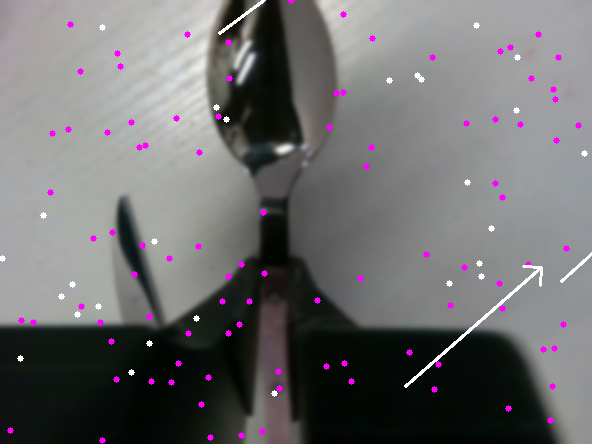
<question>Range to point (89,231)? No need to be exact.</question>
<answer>15 centimetres</answer>
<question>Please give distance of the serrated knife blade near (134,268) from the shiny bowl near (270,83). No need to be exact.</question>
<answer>9 centimetres</answer>
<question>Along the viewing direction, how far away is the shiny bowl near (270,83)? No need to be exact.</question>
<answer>12 centimetres</answer>
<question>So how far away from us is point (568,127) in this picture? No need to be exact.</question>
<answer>13 centimetres</answer>
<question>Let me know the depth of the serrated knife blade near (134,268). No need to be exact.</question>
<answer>15 centimetres</answer>
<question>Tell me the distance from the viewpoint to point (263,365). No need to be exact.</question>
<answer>16 centimetres</answer>
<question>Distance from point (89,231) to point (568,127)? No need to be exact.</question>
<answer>19 centimetres</answer>
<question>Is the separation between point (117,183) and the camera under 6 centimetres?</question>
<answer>no</answer>
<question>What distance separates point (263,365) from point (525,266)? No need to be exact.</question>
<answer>12 centimetres</answer>
